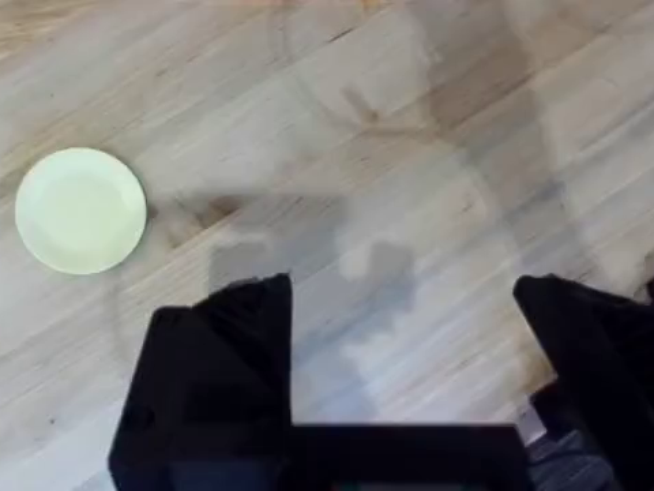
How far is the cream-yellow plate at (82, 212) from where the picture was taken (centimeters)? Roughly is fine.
44

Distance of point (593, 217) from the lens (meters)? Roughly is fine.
0.53

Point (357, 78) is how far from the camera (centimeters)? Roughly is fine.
49

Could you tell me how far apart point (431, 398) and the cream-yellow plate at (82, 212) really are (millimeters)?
381

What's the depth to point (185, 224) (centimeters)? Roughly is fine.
46

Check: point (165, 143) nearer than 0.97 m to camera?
Yes

